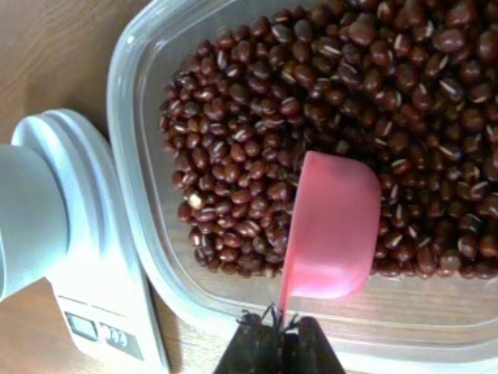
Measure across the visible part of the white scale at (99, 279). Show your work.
Real span ≈ 21.3 cm
Edge pixels: (50, 111), (121, 365)
Span in pixels = √((121 − 50)² + (365 − 111)²) = 264 px
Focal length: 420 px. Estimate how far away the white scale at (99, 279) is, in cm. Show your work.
Depth = focal length × real span / span in pixels = 420 × 21.3 / 264 = 33.9 cm
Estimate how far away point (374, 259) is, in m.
0.139
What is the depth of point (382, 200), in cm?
13.3
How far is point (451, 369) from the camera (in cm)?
9.5
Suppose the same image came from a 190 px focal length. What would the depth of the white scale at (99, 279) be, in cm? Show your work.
Depth = focal length × real span / span in pixels = 190 × 21.3 / 264 = 15.3 cm
